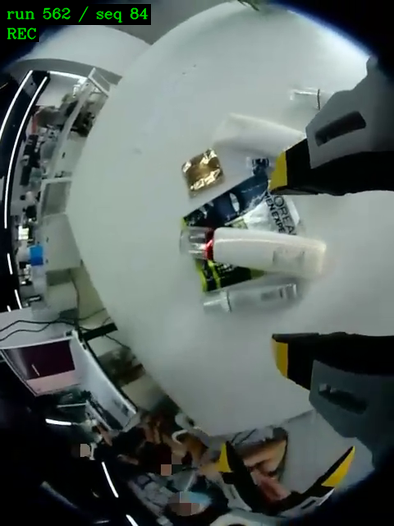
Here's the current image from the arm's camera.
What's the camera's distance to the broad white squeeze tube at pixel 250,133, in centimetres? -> 17.2 cm
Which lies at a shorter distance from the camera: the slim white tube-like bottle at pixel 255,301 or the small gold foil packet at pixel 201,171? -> the slim white tube-like bottle
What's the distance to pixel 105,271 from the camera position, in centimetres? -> 45.0 cm
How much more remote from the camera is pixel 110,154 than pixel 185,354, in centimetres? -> 9.4 cm
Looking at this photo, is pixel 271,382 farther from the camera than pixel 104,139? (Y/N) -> N
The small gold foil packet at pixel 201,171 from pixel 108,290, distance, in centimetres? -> 40.2 cm
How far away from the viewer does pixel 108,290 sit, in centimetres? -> 45.2 cm
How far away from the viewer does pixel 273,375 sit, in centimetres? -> 20.6 cm
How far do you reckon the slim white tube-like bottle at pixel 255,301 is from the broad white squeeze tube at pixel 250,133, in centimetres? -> 21.3 cm
